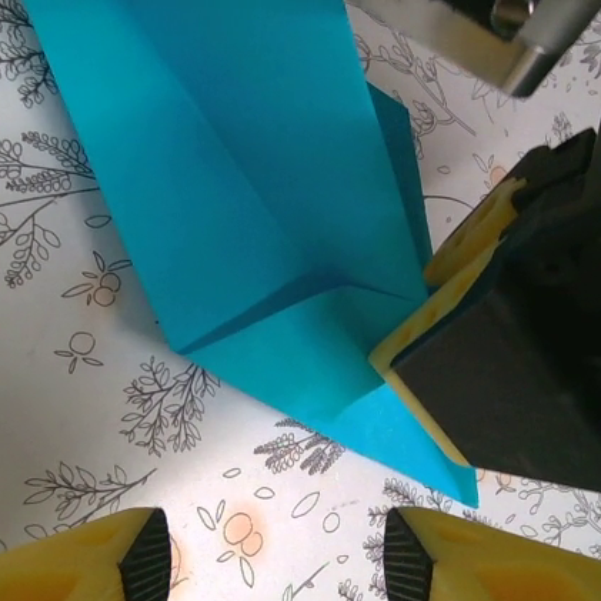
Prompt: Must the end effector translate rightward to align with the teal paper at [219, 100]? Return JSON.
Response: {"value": false}

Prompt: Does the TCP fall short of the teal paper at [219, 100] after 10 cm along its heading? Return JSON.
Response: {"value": false}

